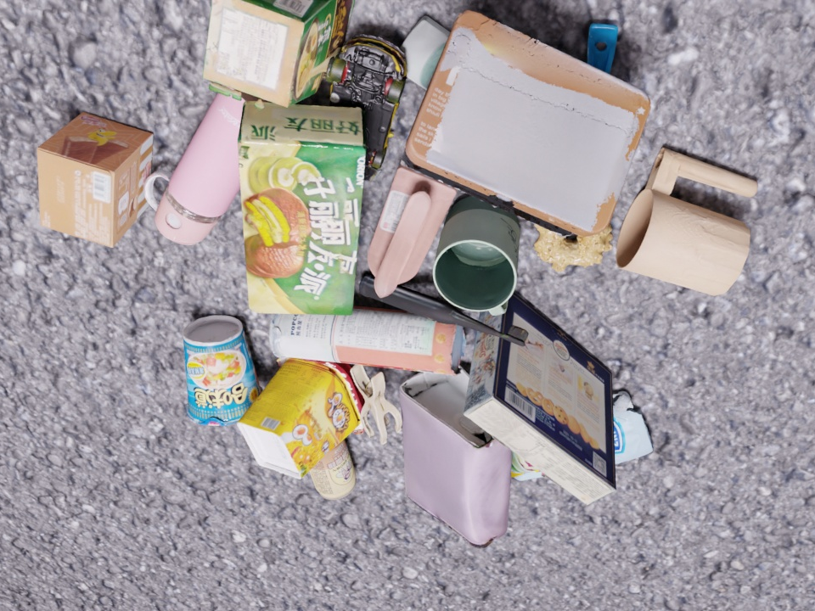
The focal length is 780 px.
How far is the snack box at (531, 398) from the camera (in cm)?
84.6
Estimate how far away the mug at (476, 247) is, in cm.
79.9
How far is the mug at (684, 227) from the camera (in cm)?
77.1
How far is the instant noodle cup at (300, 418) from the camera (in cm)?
93.5
